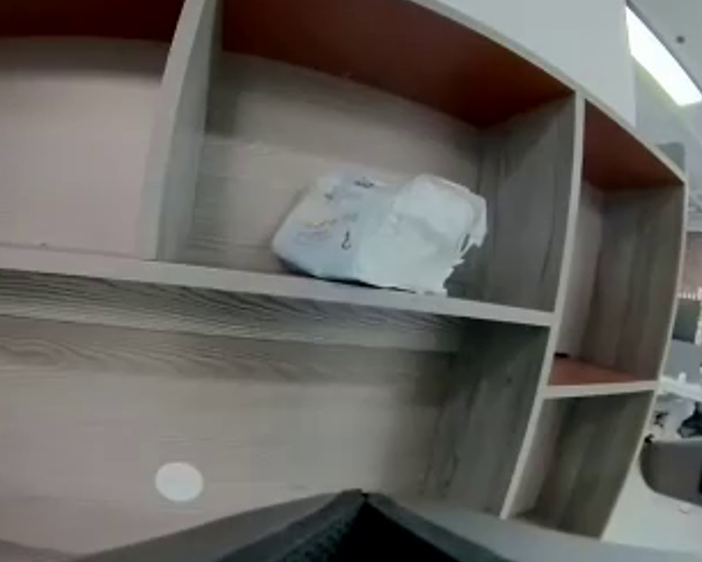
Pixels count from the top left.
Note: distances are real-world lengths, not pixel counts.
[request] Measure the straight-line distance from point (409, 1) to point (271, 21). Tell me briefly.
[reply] ~11.1 cm
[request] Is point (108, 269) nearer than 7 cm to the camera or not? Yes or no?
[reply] no
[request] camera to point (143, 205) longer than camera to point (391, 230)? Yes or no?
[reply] no
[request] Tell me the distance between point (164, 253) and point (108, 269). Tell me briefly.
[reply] 3.6 cm
